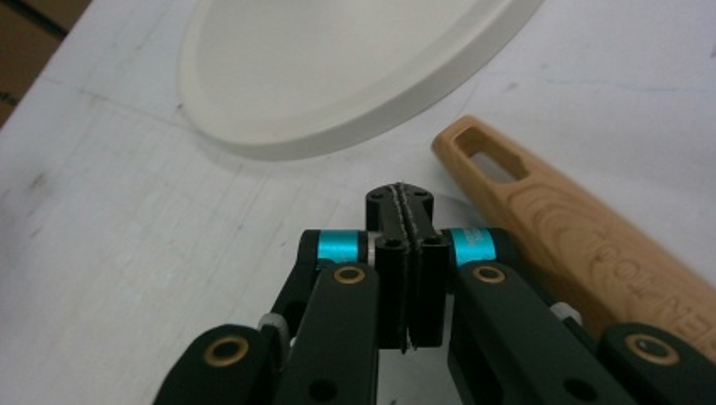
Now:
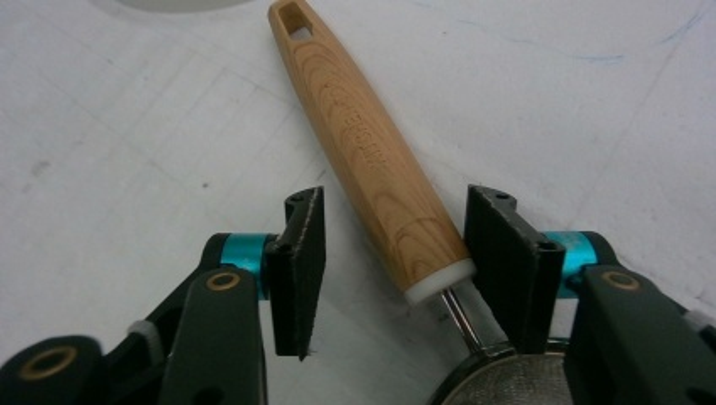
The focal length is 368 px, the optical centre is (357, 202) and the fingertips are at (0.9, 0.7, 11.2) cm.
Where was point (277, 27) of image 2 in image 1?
[457, 163]
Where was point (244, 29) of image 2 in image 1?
[393, 166]
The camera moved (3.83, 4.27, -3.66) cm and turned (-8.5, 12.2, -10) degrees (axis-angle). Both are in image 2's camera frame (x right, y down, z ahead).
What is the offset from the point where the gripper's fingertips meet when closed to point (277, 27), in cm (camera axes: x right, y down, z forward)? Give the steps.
Match in image 1: (457, 163)
Lens distortion: small
Corrected for the turn = (457, 163) rotated by (8.5, -12.2, 10) degrees = (388, 120)
Shift in x = 388 - 277 = 111 px
Pixels from centre = 388 - 357 = 31 px
Depth = (focal length × move right - pixels from centre × move ahead) / shift = (368 × 3.83 - 31 × (-3.66)) / 111 = (1409.44 - (-113.46)) / 111 = 1522.9 / 111 = 13.7 cm
Right of the camera = (x - centre x) × depth / focal length = (277 - 357) × 13.7 / 368 = -3.0 cm
Down from the camera = (y - centre y) × depth / focal length = (27 - 202) × 13.7 / 368 = -6.5 cm
From the fingertips = (right, down, depth) - fingertips = (-3.0, -6.5, 13.7) - (0.9, 0.7, 11.2) = (-3.9, -7.2, 2.5) cm
If I closed now, would that point be between the fingertips? no
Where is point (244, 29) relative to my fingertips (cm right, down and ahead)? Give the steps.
Match in image 1: (393, 166)
Lens distortion: small
Corrected for the turn = (393, 166) rotated by (8.5, -12.2, 10) degrees = (325, 110)
Shift in x = 325 - 244 = 81 px
Pixels from centre = 325 - 357 = -32 px
Depth = (focal length × move right - pixels from centre × move ahead) / shift = (368 × 3.83 - (-32) × (-3.66)) / 81 = (1409.44 - 117.12) / 81 = 1292.32 / 81 = 16.0 cm
Right of the camera = (x - centre x) × depth / focal length = (244 - 357) × 16.0 / 368 = -4.9 cm
Down from the camera = (y - centre y) × depth / focal length = (29 - 202) × 16.0 / 368 = -7.5 cm
From the fingertips = (right, down, depth) - fingertips = (-4.9, -7.5, 16.0) - (0.9, 0.7, 11.2) = (-5.8, -8.2, 4.8) cm
If I closed now, would that point be between the fingertips? no
